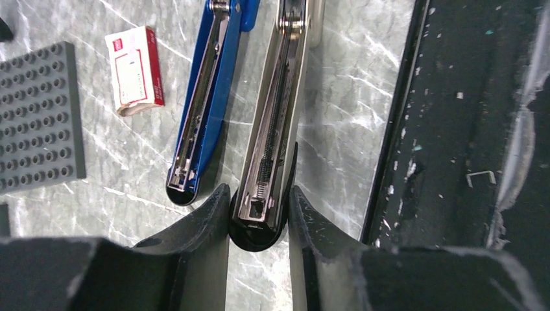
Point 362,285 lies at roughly 3.2 cm from the camera.
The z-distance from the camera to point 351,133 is 19.4 cm.
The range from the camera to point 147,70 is 22.5 cm.
